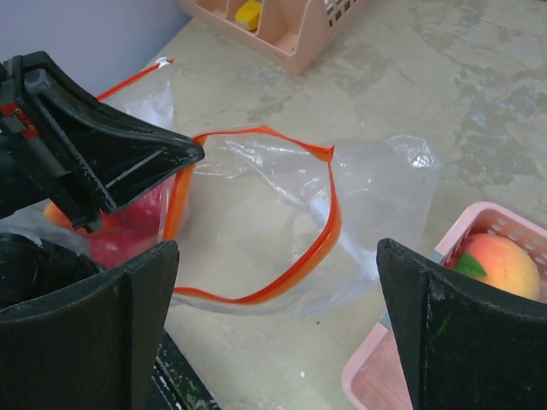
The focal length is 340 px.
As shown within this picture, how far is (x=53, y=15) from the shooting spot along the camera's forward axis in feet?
1.718

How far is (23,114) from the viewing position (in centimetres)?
16.9

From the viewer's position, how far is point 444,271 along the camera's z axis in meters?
0.103

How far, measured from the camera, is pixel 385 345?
343mm

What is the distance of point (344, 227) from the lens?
40.6 centimetres

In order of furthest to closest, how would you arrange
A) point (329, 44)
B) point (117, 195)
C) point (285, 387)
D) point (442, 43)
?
point (329, 44) > point (442, 43) > point (285, 387) > point (117, 195)

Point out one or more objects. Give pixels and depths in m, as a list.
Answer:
- pink plastic basket (367, 379): 0.333 m

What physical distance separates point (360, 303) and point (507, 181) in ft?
0.700

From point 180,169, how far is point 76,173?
0.076 m

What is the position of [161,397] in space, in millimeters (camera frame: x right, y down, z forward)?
(-142, 228, 402)

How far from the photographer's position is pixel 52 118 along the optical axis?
0.601ft

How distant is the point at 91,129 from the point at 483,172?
1.285 ft

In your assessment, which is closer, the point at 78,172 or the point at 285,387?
the point at 78,172

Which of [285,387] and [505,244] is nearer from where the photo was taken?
[505,244]

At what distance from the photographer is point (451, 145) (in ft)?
1.322

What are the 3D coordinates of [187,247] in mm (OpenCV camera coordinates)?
(-127, 53, 467)

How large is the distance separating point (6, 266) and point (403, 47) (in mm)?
580

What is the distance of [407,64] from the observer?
461 millimetres
